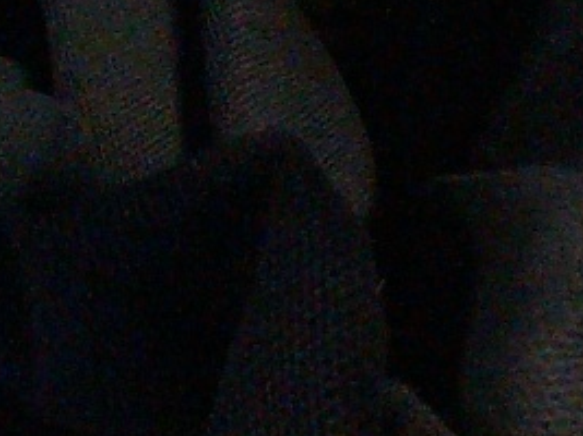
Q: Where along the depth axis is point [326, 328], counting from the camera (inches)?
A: 2.5 inches
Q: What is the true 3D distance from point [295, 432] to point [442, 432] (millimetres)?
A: 11 millimetres
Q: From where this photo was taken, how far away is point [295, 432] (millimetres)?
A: 61 millimetres
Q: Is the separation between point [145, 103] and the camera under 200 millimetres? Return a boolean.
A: True
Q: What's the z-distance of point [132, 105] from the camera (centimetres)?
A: 10.2 centimetres
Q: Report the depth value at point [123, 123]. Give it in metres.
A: 0.101 metres
